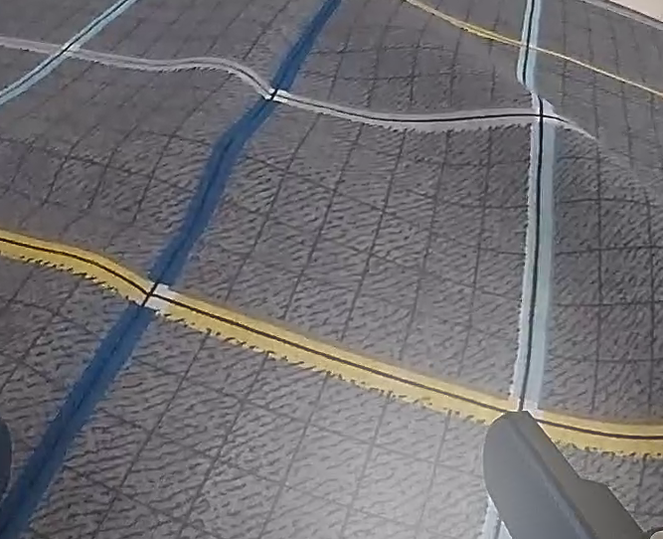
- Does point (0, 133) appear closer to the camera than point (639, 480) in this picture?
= no
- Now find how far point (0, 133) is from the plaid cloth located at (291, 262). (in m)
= 0.123
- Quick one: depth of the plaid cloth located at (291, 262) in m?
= 0.176
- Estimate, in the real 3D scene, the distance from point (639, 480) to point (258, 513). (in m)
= 0.097
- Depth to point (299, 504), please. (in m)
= 0.130
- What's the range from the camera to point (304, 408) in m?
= 0.146
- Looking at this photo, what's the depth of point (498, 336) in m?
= 0.166
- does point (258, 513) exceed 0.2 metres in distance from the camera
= no
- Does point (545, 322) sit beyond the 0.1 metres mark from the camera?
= yes
